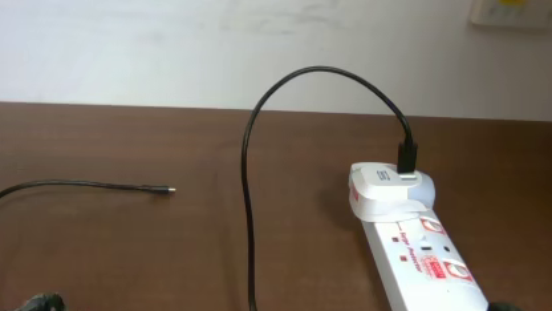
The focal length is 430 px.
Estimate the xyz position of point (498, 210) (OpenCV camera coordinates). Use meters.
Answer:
(0.234, 0.058, 0.449)

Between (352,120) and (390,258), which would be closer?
(390,258)

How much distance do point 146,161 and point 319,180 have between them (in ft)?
0.64

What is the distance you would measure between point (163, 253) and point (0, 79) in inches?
15.96

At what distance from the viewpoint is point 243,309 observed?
0.31 m

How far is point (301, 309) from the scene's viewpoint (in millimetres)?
318

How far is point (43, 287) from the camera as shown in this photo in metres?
0.32

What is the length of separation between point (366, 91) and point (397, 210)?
0.30 m

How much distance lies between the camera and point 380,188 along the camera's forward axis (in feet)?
1.22

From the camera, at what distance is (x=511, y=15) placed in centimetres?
58.6

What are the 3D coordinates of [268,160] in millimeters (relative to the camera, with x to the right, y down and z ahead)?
(-9, 6, 511)

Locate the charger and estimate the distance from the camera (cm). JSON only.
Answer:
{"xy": [248, 210], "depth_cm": 39.4}

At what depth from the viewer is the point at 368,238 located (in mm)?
383

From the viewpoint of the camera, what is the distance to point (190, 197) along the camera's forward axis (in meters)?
0.43

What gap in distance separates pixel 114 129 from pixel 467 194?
43.3cm

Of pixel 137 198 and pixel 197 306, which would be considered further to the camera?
pixel 137 198

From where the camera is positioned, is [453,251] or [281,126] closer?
[453,251]

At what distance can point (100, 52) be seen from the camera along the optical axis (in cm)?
57.7
